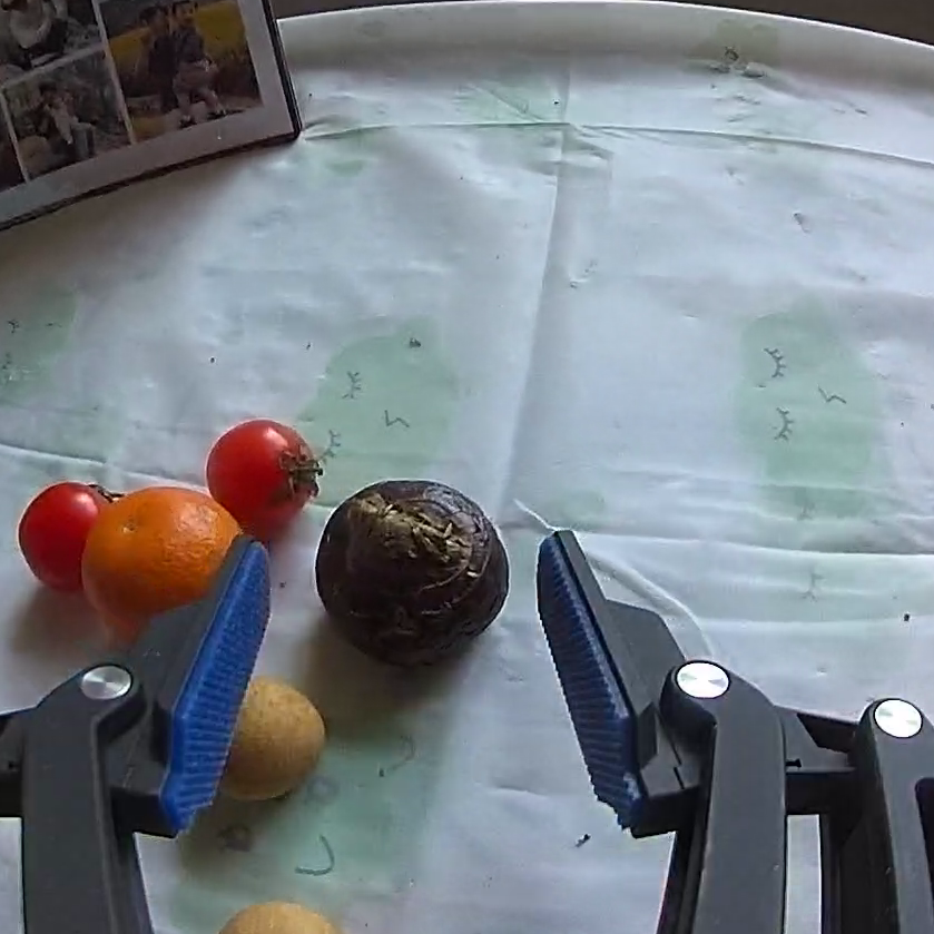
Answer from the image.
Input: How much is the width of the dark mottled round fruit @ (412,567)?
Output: 1.5 inches
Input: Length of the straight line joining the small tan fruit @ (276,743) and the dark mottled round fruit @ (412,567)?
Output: 1.7 inches
